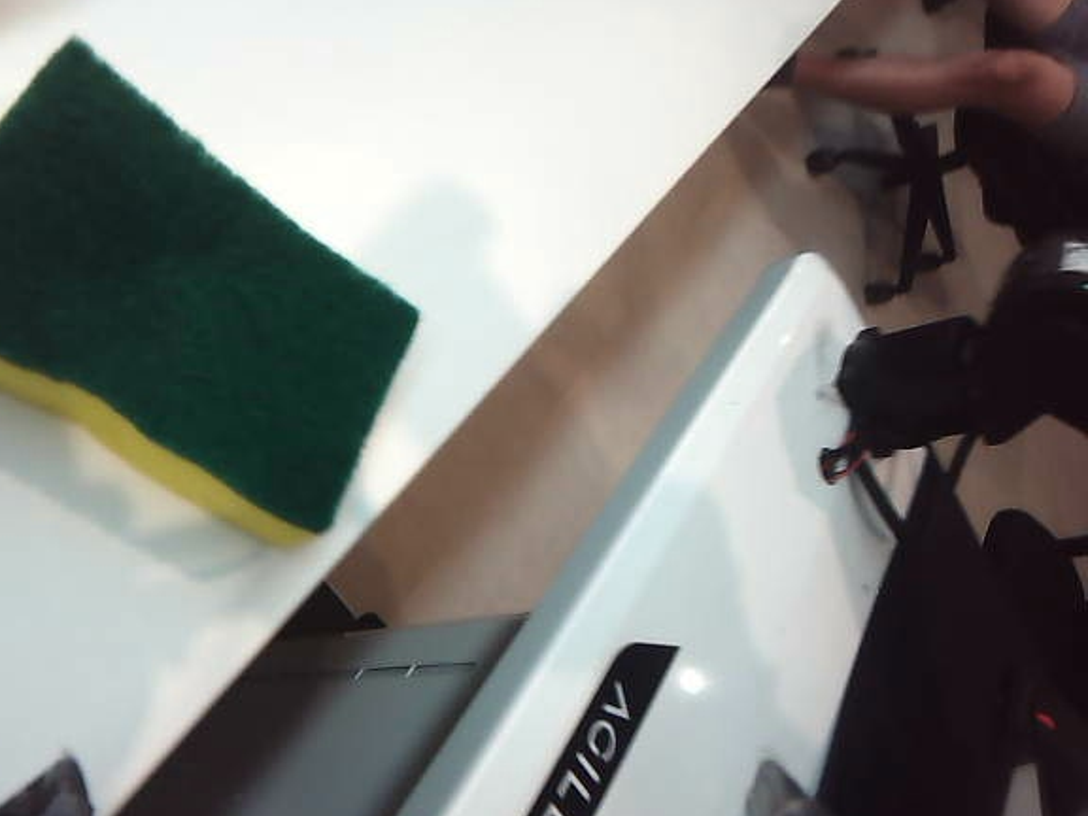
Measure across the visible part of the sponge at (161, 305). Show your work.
Real size ≈ 6.8 cm
Endpoints: (92, 432), (233, 175)
Apparent size = √((233 − 92)² + (432 − 175)²) = 293 px
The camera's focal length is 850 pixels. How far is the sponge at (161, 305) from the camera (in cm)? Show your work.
Depth = focal length × real size / apparent size = 850 × 6.8 / 293 = 19.7 cm
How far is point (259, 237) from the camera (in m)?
0.208
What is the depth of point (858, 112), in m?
2.359
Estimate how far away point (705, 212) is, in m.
1.789
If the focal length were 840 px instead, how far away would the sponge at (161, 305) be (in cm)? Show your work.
Depth = focal length × real size / apparent size = 840 × 6.8 / 293 = 19.5 cm
